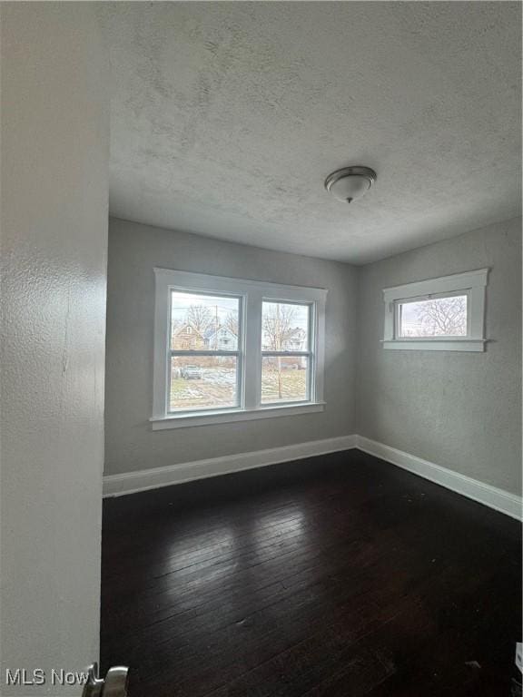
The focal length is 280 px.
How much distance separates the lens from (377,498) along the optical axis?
2.65 meters

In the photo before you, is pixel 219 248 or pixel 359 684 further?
pixel 219 248

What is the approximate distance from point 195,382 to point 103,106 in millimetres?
2453

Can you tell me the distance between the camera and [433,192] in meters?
2.08

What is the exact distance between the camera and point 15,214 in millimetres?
312

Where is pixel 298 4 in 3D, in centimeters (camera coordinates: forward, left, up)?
(94, -12, 115)

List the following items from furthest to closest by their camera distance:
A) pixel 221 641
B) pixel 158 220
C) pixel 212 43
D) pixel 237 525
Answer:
pixel 158 220 → pixel 237 525 → pixel 221 641 → pixel 212 43

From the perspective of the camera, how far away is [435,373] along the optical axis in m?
3.06

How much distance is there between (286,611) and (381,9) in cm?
262

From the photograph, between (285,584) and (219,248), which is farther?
(219,248)

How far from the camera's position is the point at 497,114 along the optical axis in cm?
136

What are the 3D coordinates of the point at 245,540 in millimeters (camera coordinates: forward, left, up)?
(2053, 116, -1398)

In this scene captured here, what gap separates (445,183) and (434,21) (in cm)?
119

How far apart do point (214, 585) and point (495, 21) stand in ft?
9.31

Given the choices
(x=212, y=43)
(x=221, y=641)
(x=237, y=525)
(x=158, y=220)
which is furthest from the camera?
(x=158, y=220)

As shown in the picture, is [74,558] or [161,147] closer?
[74,558]

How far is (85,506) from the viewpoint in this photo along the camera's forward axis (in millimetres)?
661

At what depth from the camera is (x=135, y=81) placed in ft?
4.01

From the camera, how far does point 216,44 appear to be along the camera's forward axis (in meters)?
1.07

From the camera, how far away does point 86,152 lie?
0.64m

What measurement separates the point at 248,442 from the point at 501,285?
292cm

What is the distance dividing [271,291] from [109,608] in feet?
9.58

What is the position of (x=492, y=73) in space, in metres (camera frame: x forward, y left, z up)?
(1.16, -0.95, 1.13)
